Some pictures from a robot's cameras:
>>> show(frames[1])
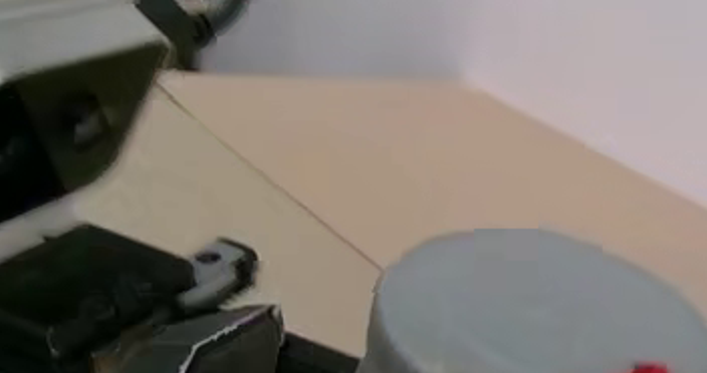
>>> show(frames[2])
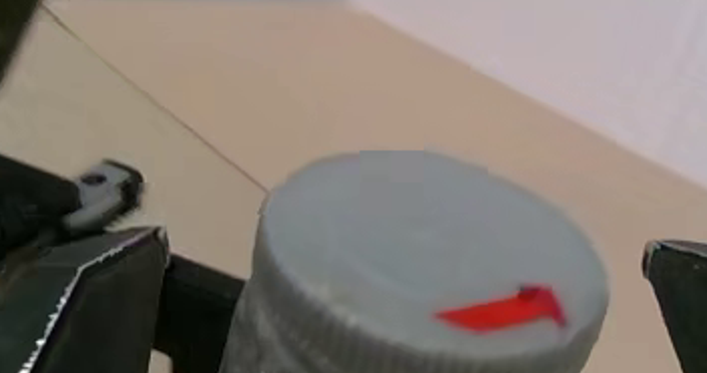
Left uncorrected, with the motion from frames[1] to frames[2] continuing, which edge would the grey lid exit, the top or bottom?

top

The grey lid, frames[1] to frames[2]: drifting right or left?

left

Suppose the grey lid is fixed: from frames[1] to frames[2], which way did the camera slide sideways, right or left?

right

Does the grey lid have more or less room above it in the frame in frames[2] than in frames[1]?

less

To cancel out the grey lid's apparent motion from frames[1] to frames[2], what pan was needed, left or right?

left

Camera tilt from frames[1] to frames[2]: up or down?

down

